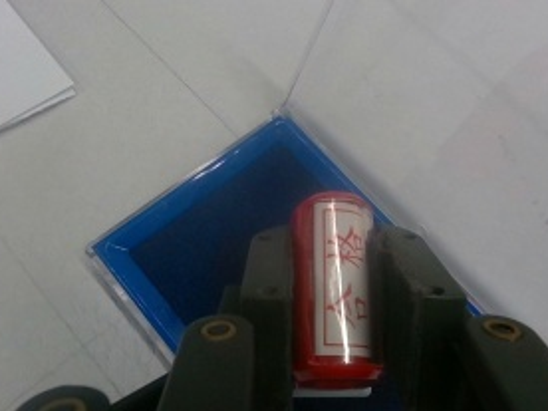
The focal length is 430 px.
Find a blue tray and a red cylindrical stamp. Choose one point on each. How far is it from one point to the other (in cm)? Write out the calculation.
Blue tray: pixel (171, 255), depth ≈ 14.0 cm
Red cylindrical stamp: pixel (332, 223), depth ≈ 9.7 cm
Gap across the image ≈ 4.9 cm
Depth gap = 14.0 − 9.7 = 4.3 cm
Distance = √(gap across the image² + depth gap²) = √(4.9² + 4.3²) = 6.5 cm
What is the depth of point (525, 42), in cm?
20.3
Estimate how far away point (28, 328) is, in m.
0.144
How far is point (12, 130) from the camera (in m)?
0.167
